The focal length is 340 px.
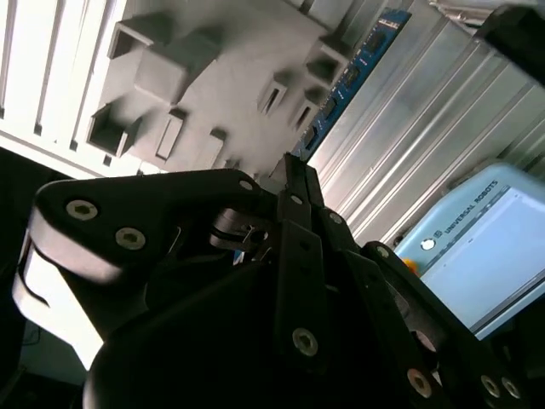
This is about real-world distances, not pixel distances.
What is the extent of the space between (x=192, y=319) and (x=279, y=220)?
4.7cm

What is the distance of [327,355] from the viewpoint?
0.067 m

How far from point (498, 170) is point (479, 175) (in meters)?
0.019

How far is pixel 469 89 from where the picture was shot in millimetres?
343

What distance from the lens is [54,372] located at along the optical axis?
1991 millimetres

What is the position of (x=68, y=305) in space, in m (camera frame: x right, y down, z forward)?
(-0.044, 0.022, 0.072)

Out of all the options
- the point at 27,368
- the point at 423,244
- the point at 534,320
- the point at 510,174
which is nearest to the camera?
the point at 510,174

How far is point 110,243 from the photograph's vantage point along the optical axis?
0.233 ft

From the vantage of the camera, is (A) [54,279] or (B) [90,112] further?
(B) [90,112]

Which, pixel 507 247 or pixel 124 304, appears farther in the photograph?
pixel 507 247

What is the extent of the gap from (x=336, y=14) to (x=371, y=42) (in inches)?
6.87

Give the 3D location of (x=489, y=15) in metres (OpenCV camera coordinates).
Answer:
(0.131, -0.111, 0.200)

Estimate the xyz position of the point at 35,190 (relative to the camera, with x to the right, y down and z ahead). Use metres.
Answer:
(-0.923, -0.044, 1.305)

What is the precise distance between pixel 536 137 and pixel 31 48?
539mm

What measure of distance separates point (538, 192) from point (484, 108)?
11.8cm

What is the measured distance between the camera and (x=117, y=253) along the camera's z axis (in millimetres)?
70

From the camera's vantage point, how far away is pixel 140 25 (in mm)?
293

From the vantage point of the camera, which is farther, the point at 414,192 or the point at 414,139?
the point at 414,192

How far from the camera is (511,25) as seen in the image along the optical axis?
18.2 centimetres

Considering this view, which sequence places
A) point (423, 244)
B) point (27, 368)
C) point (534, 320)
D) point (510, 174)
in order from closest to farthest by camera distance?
point (510, 174)
point (423, 244)
point (534, 320)
point (27, 368)

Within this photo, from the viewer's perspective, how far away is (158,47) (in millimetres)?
204

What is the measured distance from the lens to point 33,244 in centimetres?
7.4

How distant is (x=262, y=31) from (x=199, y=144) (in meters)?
0.135
